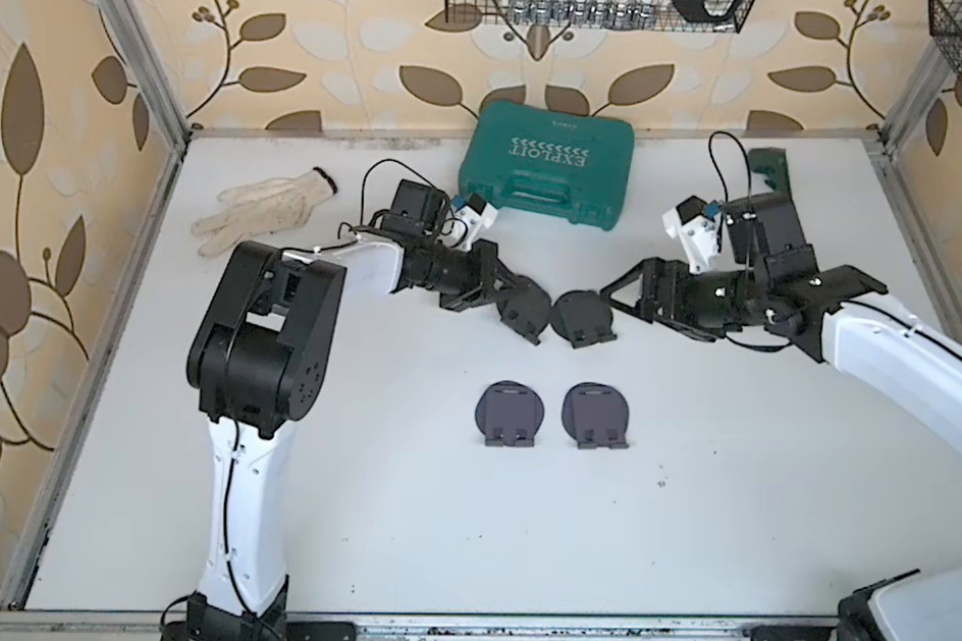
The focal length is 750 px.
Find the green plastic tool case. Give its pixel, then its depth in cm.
(542, 160), 113.2 cm
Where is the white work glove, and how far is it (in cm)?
(263, 206), 112.9 cm
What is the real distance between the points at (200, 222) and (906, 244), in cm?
104.3
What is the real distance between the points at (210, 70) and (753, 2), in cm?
80.2
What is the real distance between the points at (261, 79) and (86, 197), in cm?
31.6
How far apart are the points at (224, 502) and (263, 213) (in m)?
0.569
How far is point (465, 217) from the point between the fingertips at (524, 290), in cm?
12.6
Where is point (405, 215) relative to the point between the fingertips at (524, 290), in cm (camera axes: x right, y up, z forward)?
-14.4, 10.1, -12.2
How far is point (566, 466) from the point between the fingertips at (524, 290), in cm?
22.5
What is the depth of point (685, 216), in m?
0.823
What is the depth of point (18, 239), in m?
0.871
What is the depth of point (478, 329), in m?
0.975
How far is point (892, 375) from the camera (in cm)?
56.0
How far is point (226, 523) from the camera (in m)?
0.620
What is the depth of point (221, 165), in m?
1.212
